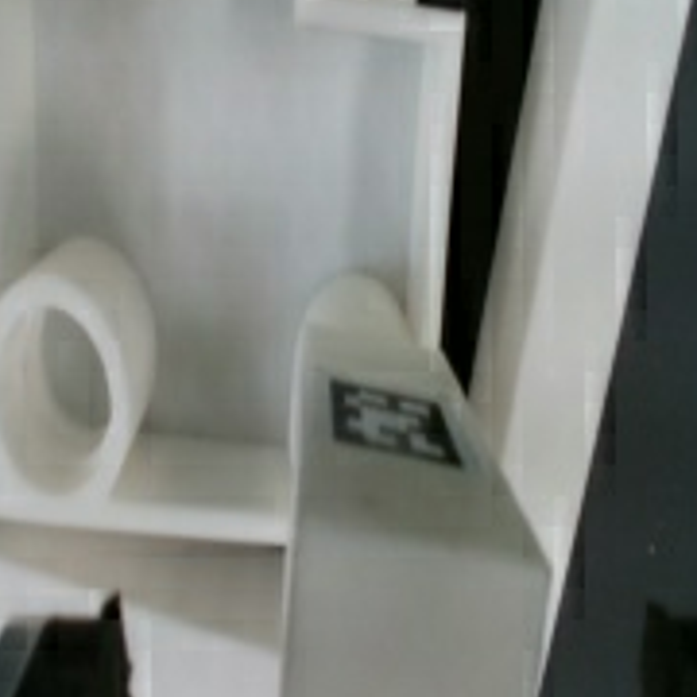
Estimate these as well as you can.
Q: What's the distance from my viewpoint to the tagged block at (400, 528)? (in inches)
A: 2.9 in
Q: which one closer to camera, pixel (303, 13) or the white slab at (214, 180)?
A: pixel (303, 13)
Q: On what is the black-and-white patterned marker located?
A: The marker is on the white block in the lower centre.
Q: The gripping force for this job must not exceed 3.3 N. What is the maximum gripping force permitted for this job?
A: The maximum permitted gripping force is 3.3 N.
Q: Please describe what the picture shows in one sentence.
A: The picture shows a close view of several white parts, including a hollow cylinder, a block bearing a patterned marker and a long bar, beside a dark surface, with dark gripper tips at the lower corners.
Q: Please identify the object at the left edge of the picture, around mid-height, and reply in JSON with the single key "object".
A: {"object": "white hollow cylinder"}
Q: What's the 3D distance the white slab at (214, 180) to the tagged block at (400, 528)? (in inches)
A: 3.9 in
